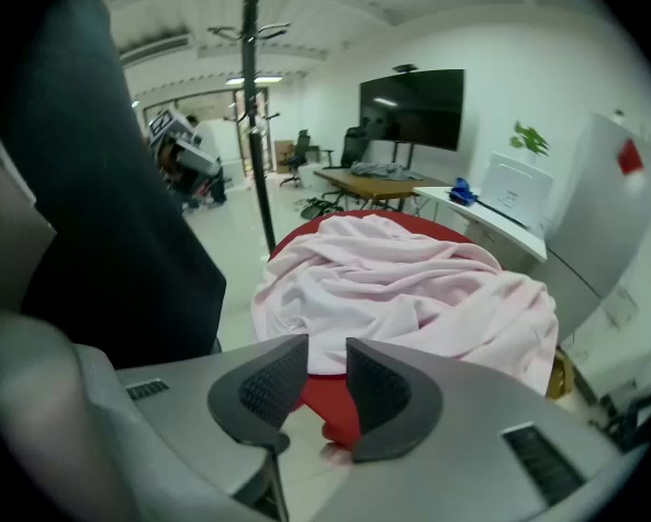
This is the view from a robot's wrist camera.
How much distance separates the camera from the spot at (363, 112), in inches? 59 inches.
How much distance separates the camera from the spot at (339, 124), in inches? 98 inches.
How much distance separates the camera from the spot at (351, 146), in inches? 90 inches.
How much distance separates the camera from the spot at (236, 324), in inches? 40 inches.
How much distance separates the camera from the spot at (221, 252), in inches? 63 inches.
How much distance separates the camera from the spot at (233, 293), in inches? 48 inches.
